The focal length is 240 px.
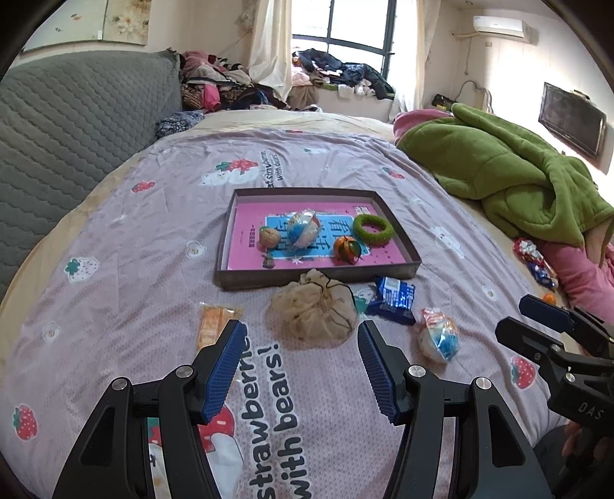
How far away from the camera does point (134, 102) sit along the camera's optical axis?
70.1 cm

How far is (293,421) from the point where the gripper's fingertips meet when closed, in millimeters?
125

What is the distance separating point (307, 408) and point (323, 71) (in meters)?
3.066

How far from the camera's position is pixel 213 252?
346mm

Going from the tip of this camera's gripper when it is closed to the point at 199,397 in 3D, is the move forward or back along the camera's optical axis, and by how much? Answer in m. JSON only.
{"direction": "back", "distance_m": 0.065}

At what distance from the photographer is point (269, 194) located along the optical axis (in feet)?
1.515

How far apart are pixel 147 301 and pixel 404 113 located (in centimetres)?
102.8

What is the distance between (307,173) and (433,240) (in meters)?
0.347

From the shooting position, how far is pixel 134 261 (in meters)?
0.313

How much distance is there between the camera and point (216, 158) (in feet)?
2.012

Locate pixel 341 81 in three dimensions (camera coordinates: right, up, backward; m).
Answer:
(0.447, 2.123, -2.156)

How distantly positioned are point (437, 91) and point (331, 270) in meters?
3.396

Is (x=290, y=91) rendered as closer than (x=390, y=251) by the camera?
No

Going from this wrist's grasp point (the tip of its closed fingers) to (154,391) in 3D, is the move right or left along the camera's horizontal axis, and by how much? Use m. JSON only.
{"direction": "left", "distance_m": 0.054}

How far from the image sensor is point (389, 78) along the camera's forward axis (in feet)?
7.967

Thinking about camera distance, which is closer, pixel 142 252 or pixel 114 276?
pixel 114 276

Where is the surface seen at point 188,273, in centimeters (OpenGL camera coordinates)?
(-16.1, -1.5, -30.7)

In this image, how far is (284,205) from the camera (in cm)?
46.0

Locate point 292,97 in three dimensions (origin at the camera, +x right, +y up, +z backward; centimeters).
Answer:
(-11.0, 178.7, -210.1)

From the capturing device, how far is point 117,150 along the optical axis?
25.71 inches

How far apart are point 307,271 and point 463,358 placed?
9.48 inches

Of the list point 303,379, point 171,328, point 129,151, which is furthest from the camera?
point 129,151

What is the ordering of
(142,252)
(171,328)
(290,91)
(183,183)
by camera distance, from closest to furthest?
(171,328)
(142,252)
(183,183)
(290,91)

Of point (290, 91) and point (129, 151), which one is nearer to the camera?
point (129, 151)

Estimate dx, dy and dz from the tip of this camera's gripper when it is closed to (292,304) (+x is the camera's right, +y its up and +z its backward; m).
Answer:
(-0.011, -0.009, -0.117)

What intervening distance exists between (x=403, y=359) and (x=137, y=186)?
66.4 centimetres

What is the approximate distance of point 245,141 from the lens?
74.4 centimetres
